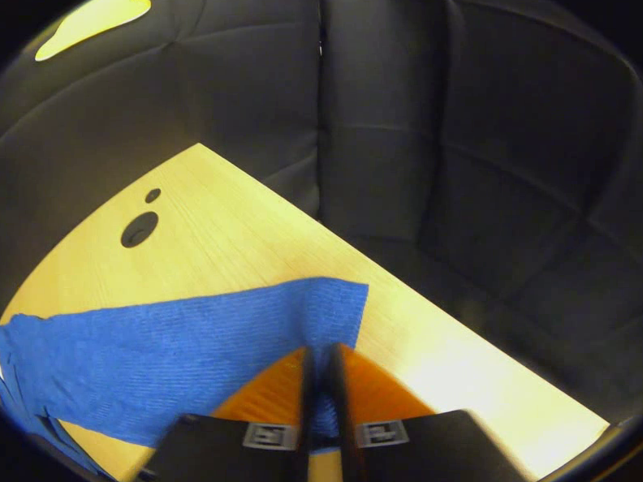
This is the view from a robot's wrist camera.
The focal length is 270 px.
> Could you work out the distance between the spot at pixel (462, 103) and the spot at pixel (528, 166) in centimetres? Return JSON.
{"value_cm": 17.6}
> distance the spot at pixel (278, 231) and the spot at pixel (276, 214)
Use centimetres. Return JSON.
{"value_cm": 2.4}
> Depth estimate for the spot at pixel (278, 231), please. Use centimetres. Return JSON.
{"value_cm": 21.9}
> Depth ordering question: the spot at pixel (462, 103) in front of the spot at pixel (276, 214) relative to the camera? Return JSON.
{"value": false}
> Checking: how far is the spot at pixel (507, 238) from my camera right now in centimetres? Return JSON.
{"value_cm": 46.5}
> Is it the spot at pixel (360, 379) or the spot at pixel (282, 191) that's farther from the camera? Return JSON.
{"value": "spot at pixel (282, 191)"}
